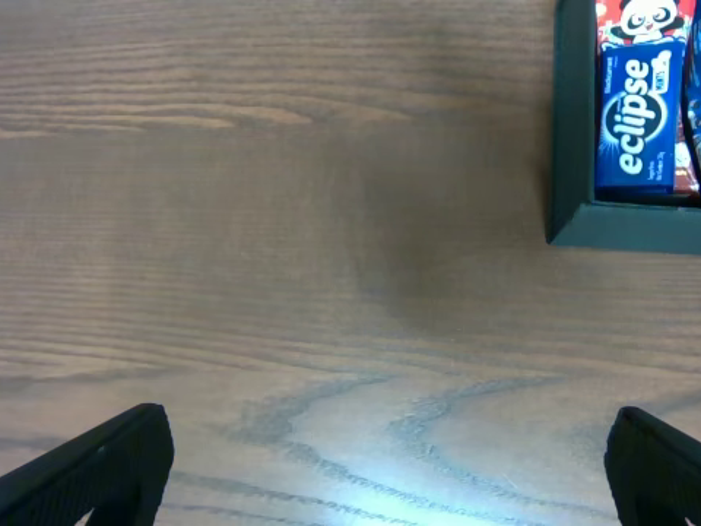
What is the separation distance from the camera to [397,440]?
0.965 ft

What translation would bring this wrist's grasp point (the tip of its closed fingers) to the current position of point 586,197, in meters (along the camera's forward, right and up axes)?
(0.132, 0.111, 0.066)

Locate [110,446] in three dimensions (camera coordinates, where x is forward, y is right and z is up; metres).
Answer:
(0.080, -0.039, -0.030)

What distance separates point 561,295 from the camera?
29.3 centimetres

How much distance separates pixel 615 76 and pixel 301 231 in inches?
8.43

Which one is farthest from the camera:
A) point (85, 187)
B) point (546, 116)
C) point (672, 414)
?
point (85, 187)

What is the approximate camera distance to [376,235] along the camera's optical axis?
326mm

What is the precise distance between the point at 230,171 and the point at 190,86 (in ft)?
0.27

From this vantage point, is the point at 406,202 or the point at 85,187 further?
the point at 85,187

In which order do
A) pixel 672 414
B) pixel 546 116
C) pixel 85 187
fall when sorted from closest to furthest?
pixel 672 414 → pixel 546 116 → pixel 85 187

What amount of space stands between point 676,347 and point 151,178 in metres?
0.38

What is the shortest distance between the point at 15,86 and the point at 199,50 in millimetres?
163

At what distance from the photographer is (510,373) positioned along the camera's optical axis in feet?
0.95

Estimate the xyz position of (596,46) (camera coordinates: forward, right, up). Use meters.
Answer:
(0.269, 0.146, 0.128)

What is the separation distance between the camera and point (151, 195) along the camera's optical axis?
1.206ft

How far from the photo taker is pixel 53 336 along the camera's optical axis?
357 mm

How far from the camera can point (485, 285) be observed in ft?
1.00

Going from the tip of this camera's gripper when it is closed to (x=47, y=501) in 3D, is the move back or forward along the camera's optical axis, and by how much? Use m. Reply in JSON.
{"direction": "back", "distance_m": 0.028}

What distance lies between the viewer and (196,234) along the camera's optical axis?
35.3 cm

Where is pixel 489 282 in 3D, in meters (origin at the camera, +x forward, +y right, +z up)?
(0.304, 0.091, -0.013)

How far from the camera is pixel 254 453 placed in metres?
0.31

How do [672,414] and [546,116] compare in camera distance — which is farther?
[546,116]

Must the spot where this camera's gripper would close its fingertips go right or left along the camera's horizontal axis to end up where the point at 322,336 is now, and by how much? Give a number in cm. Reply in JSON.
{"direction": "left", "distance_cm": 2.4}

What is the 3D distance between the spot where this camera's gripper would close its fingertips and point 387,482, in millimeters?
221

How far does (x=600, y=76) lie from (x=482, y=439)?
8.65 inches

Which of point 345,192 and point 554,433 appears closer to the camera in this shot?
point 554,433

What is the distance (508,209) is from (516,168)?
30 mm
